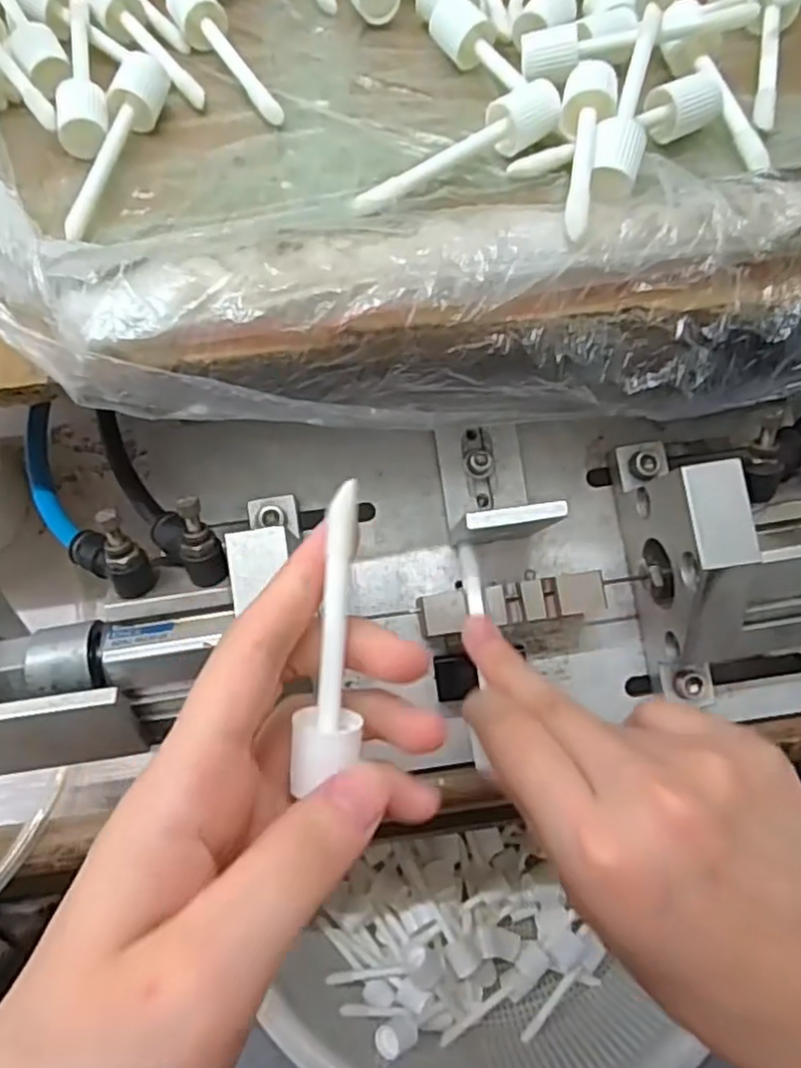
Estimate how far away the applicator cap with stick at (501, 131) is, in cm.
24.4
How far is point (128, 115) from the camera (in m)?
0.252
